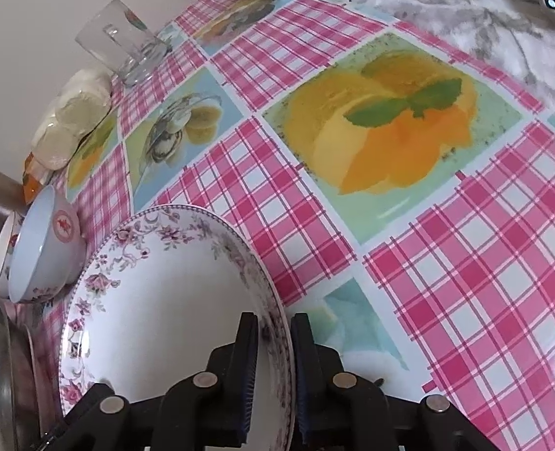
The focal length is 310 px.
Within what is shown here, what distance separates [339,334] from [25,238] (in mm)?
316

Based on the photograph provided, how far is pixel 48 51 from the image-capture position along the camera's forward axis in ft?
1.233

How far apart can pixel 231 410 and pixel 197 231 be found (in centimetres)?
10.2

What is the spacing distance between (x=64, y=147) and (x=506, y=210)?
1.610 feet

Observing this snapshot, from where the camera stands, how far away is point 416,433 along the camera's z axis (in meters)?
0.059

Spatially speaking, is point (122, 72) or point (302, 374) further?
point (122, 72)

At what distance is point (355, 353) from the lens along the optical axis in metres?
0.112

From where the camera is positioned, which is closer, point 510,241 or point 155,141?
point 510,241

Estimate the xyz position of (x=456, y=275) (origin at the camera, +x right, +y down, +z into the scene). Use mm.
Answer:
(71, 19, 104)

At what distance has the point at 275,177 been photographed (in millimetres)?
167

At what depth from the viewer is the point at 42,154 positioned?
338 millimetres

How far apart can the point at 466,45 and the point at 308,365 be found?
0.660ft

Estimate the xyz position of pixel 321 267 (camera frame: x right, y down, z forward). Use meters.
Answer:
(0.020, 0.019, 0.134)

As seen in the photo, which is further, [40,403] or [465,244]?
[40,403]

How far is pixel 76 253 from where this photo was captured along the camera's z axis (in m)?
0.219

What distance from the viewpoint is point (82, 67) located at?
1.430 ft

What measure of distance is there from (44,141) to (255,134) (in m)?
0.353

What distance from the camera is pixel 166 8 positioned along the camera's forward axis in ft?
1.431

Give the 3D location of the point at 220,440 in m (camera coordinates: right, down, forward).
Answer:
(-0.014, 0.054, 0.062)

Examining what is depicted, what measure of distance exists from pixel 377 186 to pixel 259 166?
0.233 ft

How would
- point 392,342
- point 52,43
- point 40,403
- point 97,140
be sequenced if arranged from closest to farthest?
point 392,342 < point 40,403 < point 97,140 < point 52,43

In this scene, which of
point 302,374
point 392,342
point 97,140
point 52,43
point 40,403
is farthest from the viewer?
point 52,43

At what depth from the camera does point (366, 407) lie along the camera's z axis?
63 mm
